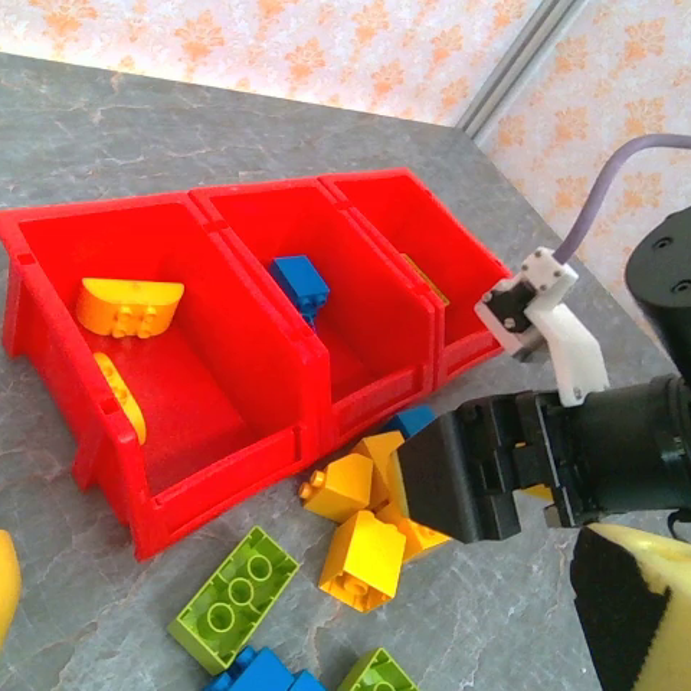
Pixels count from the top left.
From where the camera sits, is the green brick at 215,625 closer or farther than the blue brick at 295,274?
(1) farther
(2) closer

2

Moving the green brick at 215,625 toward the blue brick at 295,274: up or down, as seen in the picture?
(1) down
(2) up

2

To come in line with the stationary gripper, must the green brick at 215,625 move to the left?
(1) Yes
(2) No

2

